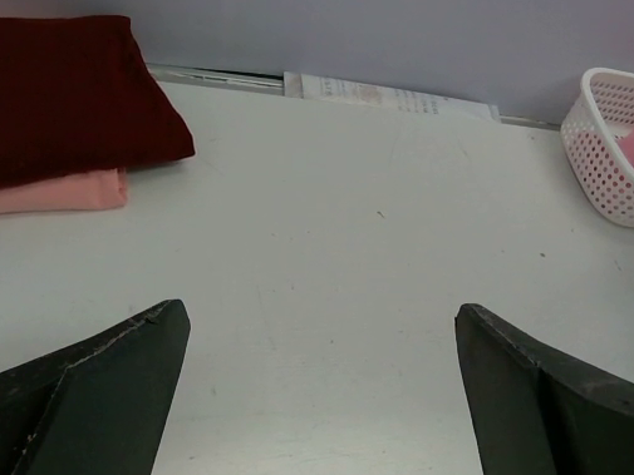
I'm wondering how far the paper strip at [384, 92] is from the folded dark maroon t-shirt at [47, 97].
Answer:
Straight line: 0.411 m.
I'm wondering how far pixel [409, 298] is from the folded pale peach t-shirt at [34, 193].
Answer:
Straight line: 0.354 m.
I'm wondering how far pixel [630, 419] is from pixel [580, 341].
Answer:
Straight line: 0.526 m.
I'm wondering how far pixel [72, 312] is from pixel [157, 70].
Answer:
Straight line: 0.327 m.
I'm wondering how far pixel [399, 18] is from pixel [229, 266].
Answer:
Straight line: 0.369 m.
